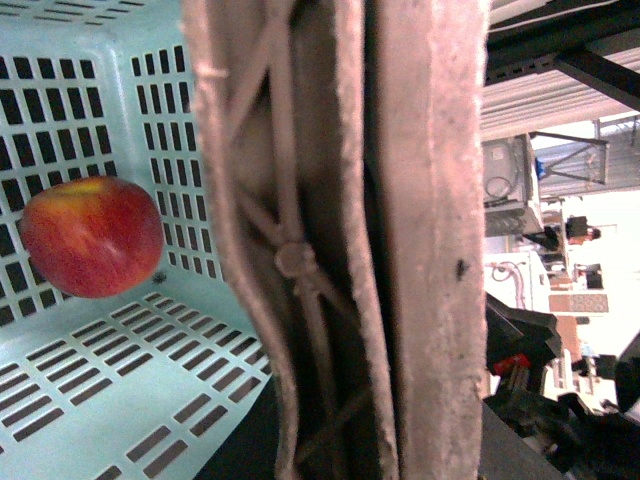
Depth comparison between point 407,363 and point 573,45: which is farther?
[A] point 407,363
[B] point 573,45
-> B
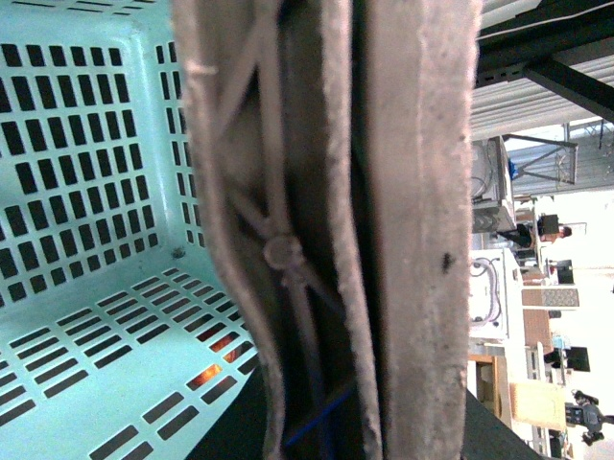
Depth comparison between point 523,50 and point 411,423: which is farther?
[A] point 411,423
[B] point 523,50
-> B
